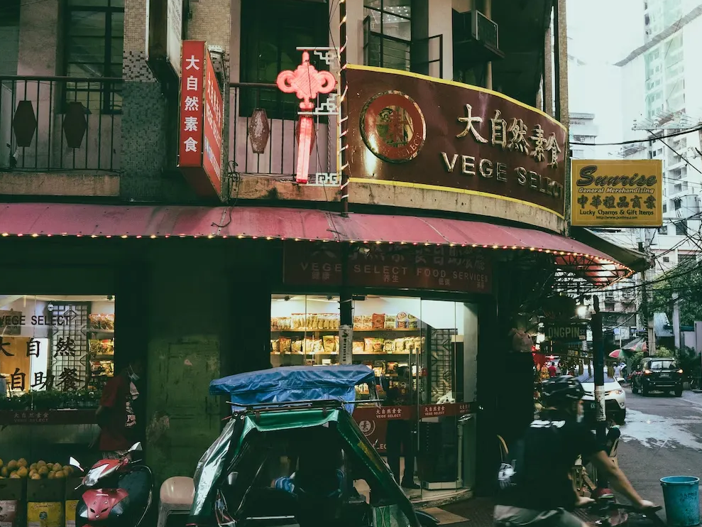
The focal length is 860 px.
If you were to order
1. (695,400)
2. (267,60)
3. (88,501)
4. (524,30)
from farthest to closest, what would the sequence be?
(695,400), (524,30), (267,60), (88,501)

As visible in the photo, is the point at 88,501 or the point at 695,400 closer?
the point at 88,501

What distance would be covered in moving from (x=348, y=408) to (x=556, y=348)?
45.9ft

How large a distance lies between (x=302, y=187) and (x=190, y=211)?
150 cm

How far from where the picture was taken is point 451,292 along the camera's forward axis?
1210 centimetres

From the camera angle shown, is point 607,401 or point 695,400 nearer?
point 607,401

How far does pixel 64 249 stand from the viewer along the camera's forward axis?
1065 cm

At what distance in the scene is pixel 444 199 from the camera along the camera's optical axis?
37.9 feet

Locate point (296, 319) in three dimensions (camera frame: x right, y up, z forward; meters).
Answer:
(-0.73, -0.76, 11.49)

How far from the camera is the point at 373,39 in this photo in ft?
41.3

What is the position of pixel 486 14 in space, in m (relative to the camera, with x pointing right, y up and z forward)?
(2.30, 4.23, 14.70)

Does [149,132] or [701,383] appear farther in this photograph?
[701,383]

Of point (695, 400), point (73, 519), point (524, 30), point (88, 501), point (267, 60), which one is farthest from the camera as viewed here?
point (695, 400)

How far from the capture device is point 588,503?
5613 millimetres

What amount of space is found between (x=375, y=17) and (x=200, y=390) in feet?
19.7

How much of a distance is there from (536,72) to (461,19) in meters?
6.49

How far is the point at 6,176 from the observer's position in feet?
33.7

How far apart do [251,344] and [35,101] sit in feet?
13.7

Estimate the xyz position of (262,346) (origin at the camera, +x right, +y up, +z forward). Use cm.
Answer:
(-111, -103, 1072)

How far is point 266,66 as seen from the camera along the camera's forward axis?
12002mm

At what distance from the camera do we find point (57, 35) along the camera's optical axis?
11.2m

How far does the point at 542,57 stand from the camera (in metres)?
17.5

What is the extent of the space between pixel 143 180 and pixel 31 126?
150cm
